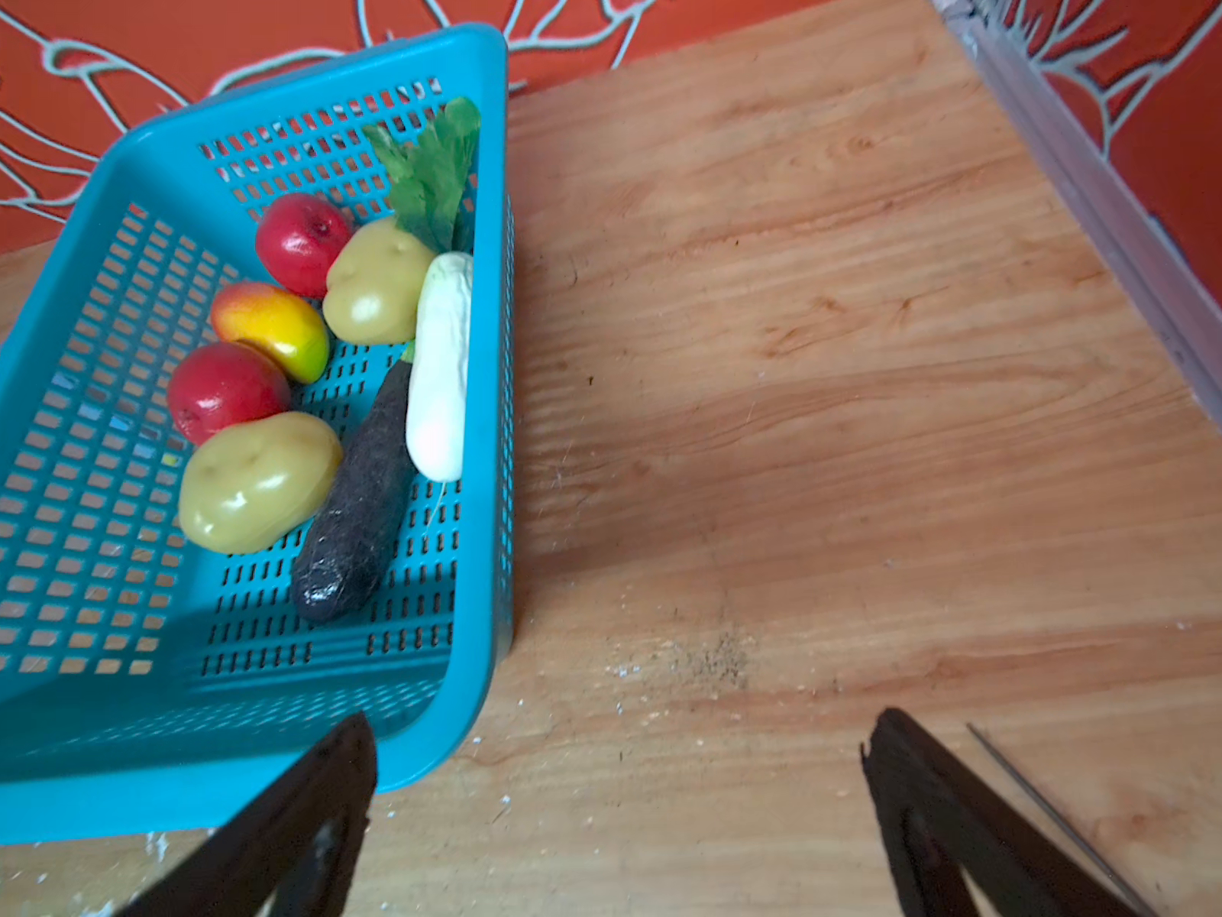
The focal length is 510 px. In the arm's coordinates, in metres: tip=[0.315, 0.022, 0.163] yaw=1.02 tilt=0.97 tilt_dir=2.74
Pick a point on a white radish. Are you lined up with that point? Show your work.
White radish: pixel (441, 341)
Where the gripper would land if lowered vertically: (692, 731)
Gap right in the picture ~ -0.118 m
Gap up in the picture ~ 0.174 m
Picture right, in the arm's axes = (cos(yaw), sin(yaw)) = (cos(1.02), sin(1.02)) = (0.523, 0.852)
Picture up, in the arm's axes = (-sin(yaw), cos(yaw)) = (-0.852, 0.523)
Move = gap right * picture right + gap up * picture up = -0.118 * (0.523, 0.852) + 0.174 * (-0.852, 0.523) = (-0.210, -0.010) m
Target = tip + move = (0.315, 0.022) + (-0.210, -0.010) = (0.105, 0.012) m
Length of the move = sqrt((-0.210)**2 + (-0.010)**2) = 0.210 m
Lined up (within 0.02 m)? 0.210 >= 0.02, so no
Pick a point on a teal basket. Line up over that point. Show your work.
Teal basket: pixel (125, 682)
Where the gripper would land if lowered vertically: (692, 731)
Gap right in the picture ~ -0.284 m
Gap up in the picture ~ 0.023 m
Picture right, in the arm's axes = (cos(yaw), sin(yaw)) = (cos(1.02), sin(1.02)) = (0.523, 0.852)
Picture up, in the arm's axes = (-sin(yaw), cos(yaw)) = (-0.852, 0.523)
Move = gap right * picture right + gap up * picture up = -0.284 * (0.523, 0.852) + 0.023 * (-0.852, 0.523) = (-0.168, -0.230) m
Target = tip + move = (0.315, 0.022) + (-0.168, -0.230) = (0.147, -0.208) m
Length of the move = sqrt((-0.168)**2 + (-0.230)**2) = 0.285 m
Lined up before the move (within 0.02 m)? 0.285 >= 0.02, so no
